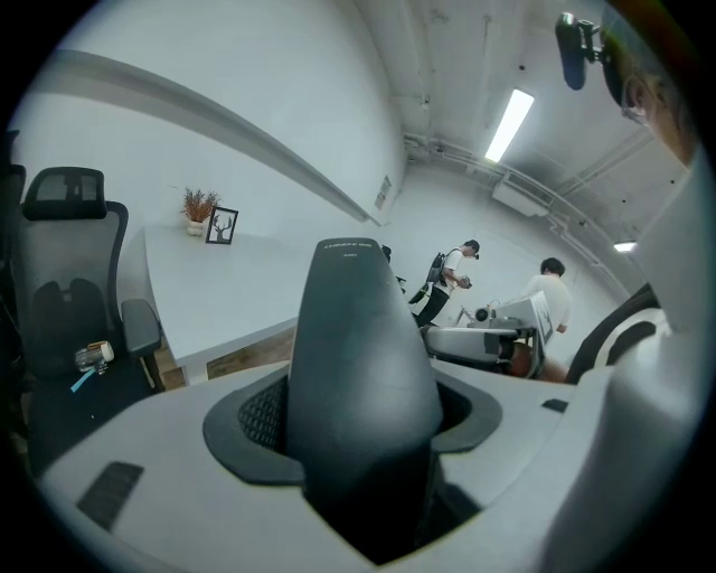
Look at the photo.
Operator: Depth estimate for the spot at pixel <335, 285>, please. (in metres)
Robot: 0.112 metres
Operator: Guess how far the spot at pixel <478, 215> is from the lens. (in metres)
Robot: 2.605 metres
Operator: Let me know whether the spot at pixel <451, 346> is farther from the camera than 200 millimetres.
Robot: no
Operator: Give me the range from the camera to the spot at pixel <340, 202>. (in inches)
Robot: 79.2 inches
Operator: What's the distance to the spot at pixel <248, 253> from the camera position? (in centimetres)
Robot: 81.5 centimetres
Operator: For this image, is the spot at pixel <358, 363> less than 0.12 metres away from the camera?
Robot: yes
